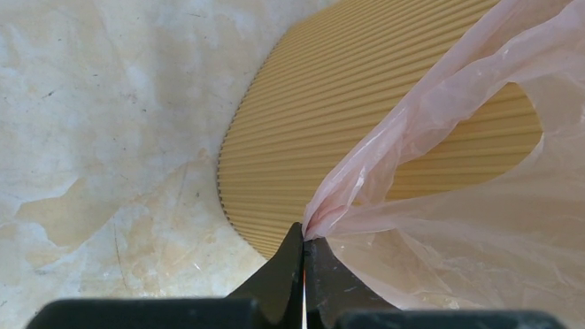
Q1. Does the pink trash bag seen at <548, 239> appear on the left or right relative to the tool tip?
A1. right

